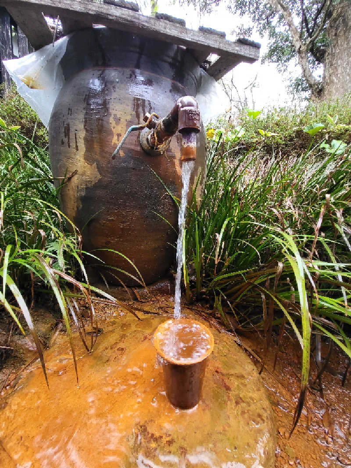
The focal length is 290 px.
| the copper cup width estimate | 6.9 centimetres |
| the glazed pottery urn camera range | 70.0 centimetres |
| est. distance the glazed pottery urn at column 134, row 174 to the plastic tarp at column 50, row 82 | 36.3 centimetres |
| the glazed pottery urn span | 62.2 centimetres |
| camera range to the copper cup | 42.3 centimetres |
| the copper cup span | 14.0 centimetres |
